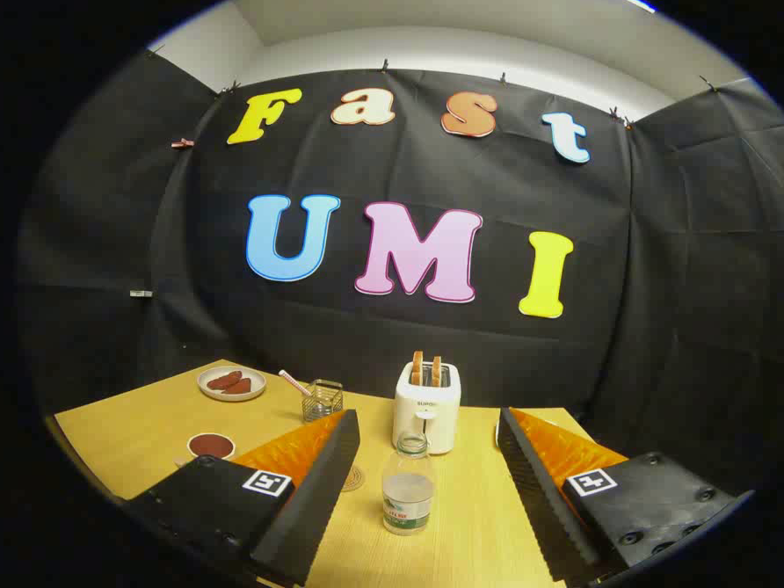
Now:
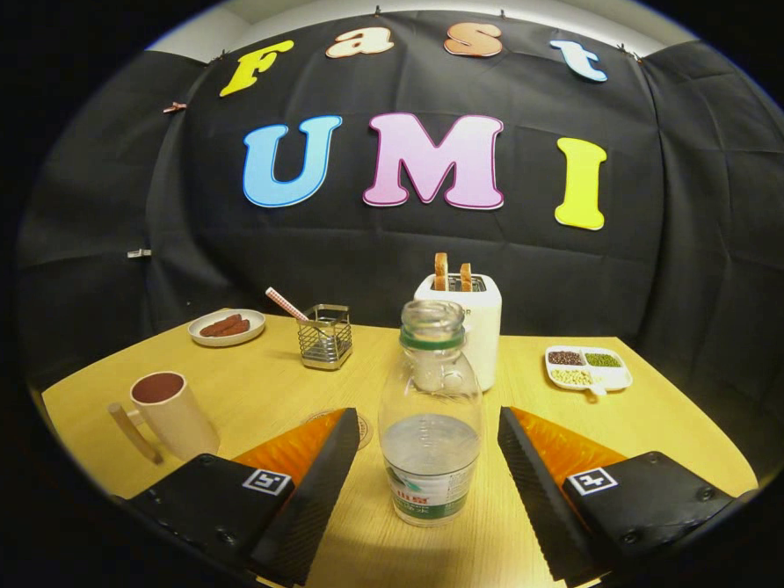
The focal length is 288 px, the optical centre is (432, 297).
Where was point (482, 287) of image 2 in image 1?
[448, 381]
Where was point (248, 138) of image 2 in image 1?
[252, 203]
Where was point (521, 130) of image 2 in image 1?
[498, 225]
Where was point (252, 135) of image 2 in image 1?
[257, 201]
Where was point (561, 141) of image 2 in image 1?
[533, 236]
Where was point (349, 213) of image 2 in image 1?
[341, 295]
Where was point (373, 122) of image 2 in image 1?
[367, 210]
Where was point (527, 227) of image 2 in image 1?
[494, 316]
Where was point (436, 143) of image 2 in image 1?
[421, 238]
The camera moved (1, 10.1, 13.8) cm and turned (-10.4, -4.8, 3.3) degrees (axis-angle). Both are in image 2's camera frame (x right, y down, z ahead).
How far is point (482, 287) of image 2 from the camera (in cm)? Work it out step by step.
In image 1: (448, 381)
Lens distortion: too large to triangulate
Depth by eye ≈ 41.1 cm
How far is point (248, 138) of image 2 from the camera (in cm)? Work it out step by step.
In image 1: (252, 203)
Lens distortion: too large to triangulate
Depth by eye ≈ 64.4 cm
